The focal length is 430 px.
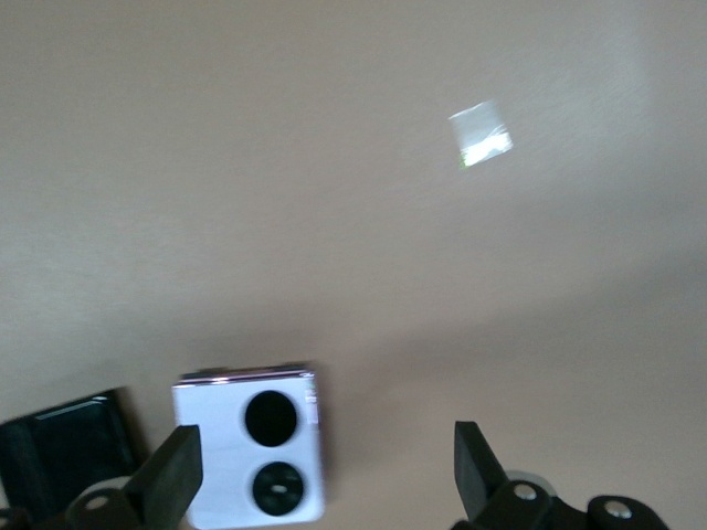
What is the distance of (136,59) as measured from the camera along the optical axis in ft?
0.76

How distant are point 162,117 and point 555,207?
22.4 cm

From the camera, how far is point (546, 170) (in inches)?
9.44

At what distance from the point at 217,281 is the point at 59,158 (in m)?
0.11

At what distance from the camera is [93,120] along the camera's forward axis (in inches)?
9.19

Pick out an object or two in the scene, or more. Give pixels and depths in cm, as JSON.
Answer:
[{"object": "longer black slab", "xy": [61, 453], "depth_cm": 23.8}, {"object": "lavender phone", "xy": [251, 459], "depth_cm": 23.2}]

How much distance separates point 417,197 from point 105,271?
0.18 m

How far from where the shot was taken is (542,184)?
24.0 cm

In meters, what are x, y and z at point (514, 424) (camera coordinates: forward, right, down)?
(0.249, 0.092, 0.091)

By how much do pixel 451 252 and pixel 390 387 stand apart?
0.09m

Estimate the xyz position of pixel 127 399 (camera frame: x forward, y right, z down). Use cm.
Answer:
(24.6, -13.3, 7.5)

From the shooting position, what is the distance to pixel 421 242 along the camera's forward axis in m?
0.24

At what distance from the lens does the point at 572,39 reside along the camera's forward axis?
0.23 meters

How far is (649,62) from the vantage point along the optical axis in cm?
23.6

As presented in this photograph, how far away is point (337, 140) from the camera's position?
0.777ft
